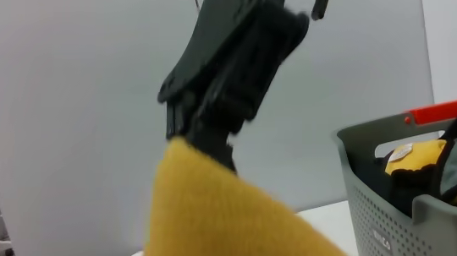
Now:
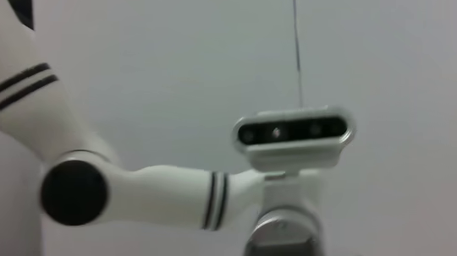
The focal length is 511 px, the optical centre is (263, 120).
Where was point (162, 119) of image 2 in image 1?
[71, 43]
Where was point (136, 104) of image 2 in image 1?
[42, 32]
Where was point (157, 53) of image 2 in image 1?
out of view
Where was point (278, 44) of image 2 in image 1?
out of view
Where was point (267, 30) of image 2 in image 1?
out of view
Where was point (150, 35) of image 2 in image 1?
out of view
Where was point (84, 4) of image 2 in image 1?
out of view
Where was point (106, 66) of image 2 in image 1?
out of view
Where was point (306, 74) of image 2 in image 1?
out of view
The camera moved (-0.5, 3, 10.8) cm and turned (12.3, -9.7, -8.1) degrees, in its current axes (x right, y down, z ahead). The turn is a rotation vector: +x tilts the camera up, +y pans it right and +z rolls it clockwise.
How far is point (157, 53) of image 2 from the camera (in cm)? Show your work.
Same point in image 1: out of view, so can't triangulate
Depth by eye ≈ 77.1 cm
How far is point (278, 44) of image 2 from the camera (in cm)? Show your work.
Same point in image 1: out of view, so can't triangulate
Depth by eye ≈ 76.6 cm
